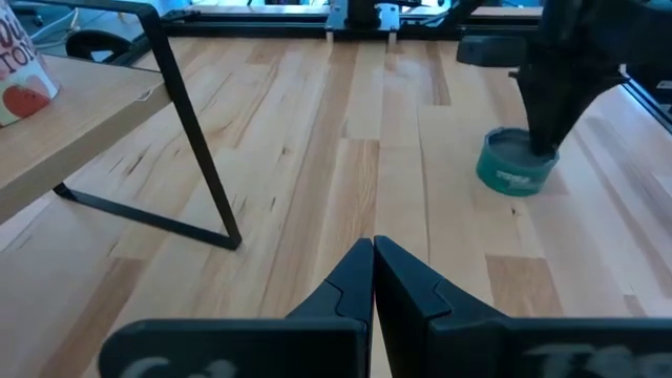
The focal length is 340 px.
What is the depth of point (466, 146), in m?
0.365
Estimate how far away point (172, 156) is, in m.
0.365
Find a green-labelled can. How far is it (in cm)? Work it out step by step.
Pixel: (515, 171)
Endpoints: (483, 145), (545, 180)
Size in pixels = √((545 − 483)² + (180 − 145)²) = 71 px
Real size ≈ 6.2 cm
Distance = focal length × real size / size in pixels = 340 × 6.2 / 71 = 29.7 cm
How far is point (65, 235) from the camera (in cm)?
29.1
